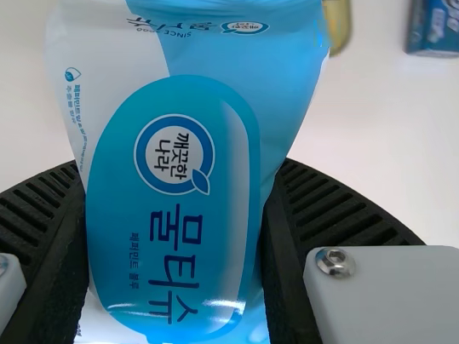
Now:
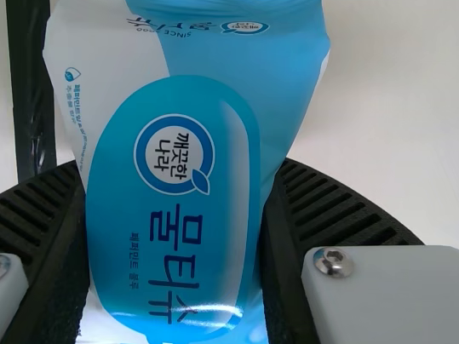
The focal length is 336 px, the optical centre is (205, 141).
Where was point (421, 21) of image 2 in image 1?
[406, 120]
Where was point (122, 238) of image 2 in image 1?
moved
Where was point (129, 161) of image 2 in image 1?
moved
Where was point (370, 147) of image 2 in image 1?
[386, 193]
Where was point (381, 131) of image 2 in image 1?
[391, 183]
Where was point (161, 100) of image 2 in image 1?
moved
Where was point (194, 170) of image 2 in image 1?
moved
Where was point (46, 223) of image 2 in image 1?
on the gripper
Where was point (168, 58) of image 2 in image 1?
moved
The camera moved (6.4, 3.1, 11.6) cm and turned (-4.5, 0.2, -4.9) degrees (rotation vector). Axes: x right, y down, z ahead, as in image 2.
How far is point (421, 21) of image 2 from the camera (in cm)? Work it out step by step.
Match in image 1: (406, 120)
Lens distortion: small
With the camera's turn undone = (406, 120) rotated by (4.5, -0.2, 4.9) degrees = (408, 111)
Disparity in y = 111 - 21 = 90 px
Pixels from centre = 111 - 141 = -30 px
Depth = (focal length × move down - pixels from centre × move ahead) / disparity = (336 × 3.1 - (-30) × 11.6) / 90 = (1041.6 - (-348)) / 90 = 1389.6 / 90 = 15.4 cm
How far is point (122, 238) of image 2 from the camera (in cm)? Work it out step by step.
Match in image 1: it moved, so can't triangulate
Depth ≈ 8.5 cm
